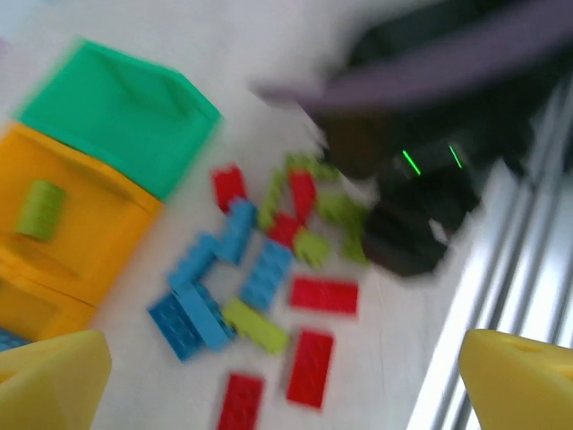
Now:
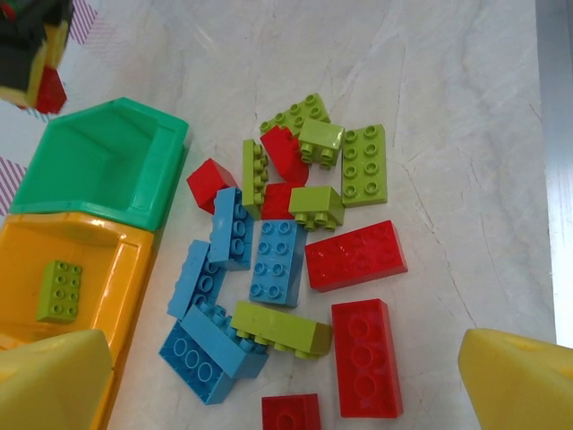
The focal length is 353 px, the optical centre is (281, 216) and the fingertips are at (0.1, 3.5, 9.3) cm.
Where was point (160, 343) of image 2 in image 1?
[146, 300]
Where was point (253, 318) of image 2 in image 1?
[241, 314]
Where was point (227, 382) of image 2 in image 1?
[201, 350]
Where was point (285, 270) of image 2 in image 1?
[273, 286]
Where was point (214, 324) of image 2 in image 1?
[206, 306]
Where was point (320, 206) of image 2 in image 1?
[318, 255]
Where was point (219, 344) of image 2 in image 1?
[207, 322]
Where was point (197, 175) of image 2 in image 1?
[221, 174]
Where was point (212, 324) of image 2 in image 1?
[205, 305]
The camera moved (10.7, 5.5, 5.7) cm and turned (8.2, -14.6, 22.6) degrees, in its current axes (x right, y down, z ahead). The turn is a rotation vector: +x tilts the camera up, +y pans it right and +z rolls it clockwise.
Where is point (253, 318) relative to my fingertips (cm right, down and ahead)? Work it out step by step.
Match in image 1: (241, 314)
Lens distortion: small
With the camera's turn undone = (241, 314) rotated by (-8.2, 14.6, -22.6) degrees = (384, 363)
Shift in x = 384 - 253 = 131 px
Pixels from centre = 384 - 281 = 103 px
Depth = (focal length · move right - pixels from centre · move ahead) / shift = (353 · 10.7 - 103 · 5.7) / 131 = (3777.1 - 587.1) / 131 = 3190 / 131 = 24.4 cm
Right of the camera = (x - centre x) · depth / focal length = (253 - 281) · 24.4 / 353 = -1.9 cm
Down from the camera = (y - centre y) · depth / focal length = (318 - 216) · 24.4 / 353 = 7.1 cm
Offset = (right, down, depth) - fingertips = (-1.9, 7.1, 24.4) - (0.1, 3.5, 9.3) = (-2.0, 3.6, 15.1) cm
If I closed now, would that point be between the fingertips? no
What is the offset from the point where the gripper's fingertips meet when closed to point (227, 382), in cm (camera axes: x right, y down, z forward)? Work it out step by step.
Match in image 1: (201, 350)
Lens distortion: small
With the camera's turn undone = (201, 350) rotated by (-8.2, 14.6, -22.6) degrees = (359, 414)
Shift in x = 359 - 227 = 132 px
Pixels from centre = 359 - 281 = 78 px
Depth = (focal length · move right - pixels from centre · move ahead) / shift = (353 · 10.7 - 78 · 5.7) / 132 = (3777.1 - 444.6) / 132 = 3332.5 / 132 = 25.2 cm
Right of the camera ≈ -3.9 cm
Down from the camera ≈ 12.1 cm
Offset = (right, down, depth) - fingertips = (-3.9, 12.1, 25.2) - (0.1, 3.5, 9.3) = (-4.0, 8.6, 15.9) cm
If I closed now, would that point be between the fingertips? no
